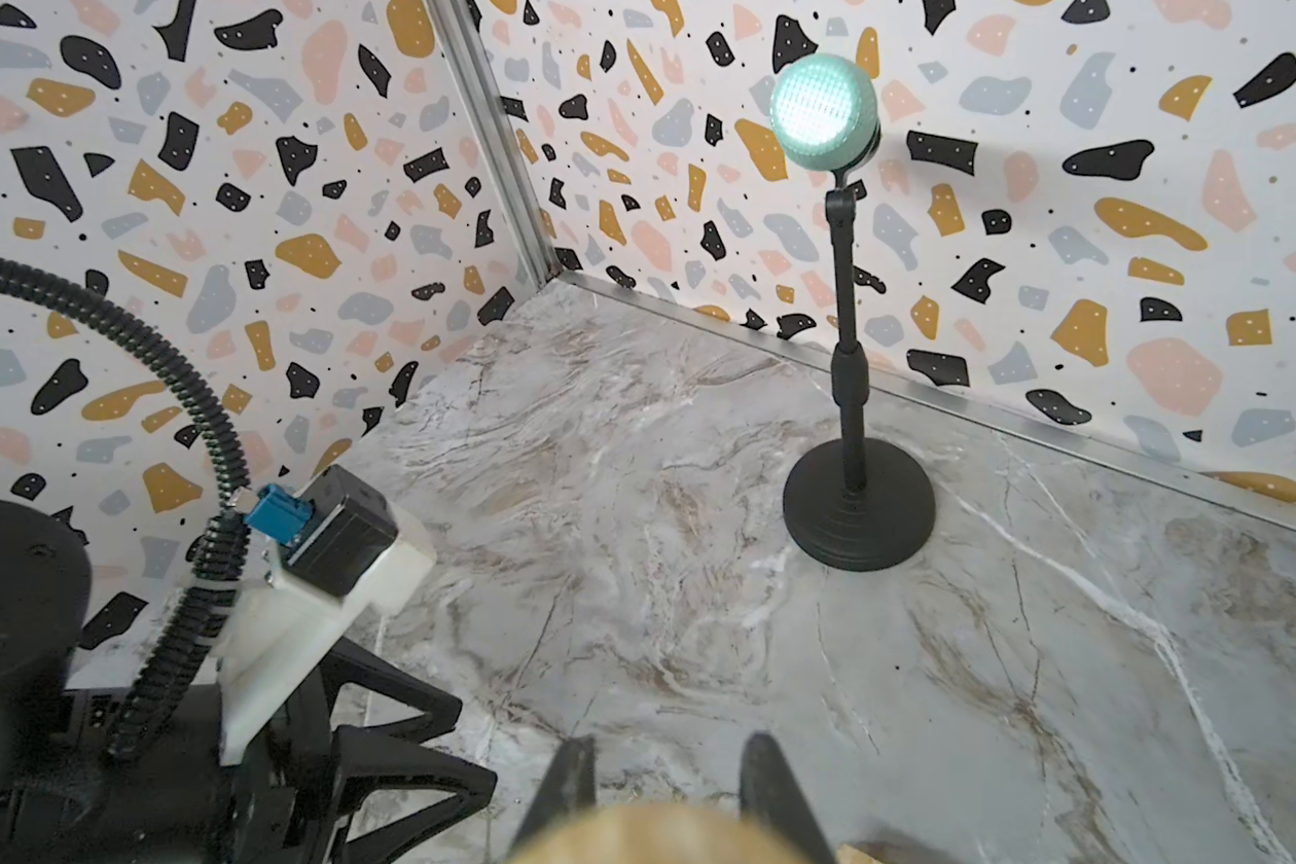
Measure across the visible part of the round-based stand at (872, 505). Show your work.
Physical size ≈ 11.2 cm
Edge pixels: (784, 505), (934, 505)
Size in pixels = 934 − 784 = 150 px
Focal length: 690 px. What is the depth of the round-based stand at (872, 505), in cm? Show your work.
Distance = focal length × physical size ÷ size in pixels = 690 × 11.2 ÷ 150 = 51.5 cm
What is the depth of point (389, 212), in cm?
77.7
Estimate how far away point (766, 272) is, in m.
0.70
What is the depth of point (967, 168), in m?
0.51
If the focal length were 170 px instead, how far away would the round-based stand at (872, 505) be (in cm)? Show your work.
Distance = focal length × physical size ÷ size in pixels = 170 × 11.2 ÷ 150 = 12.7 cm
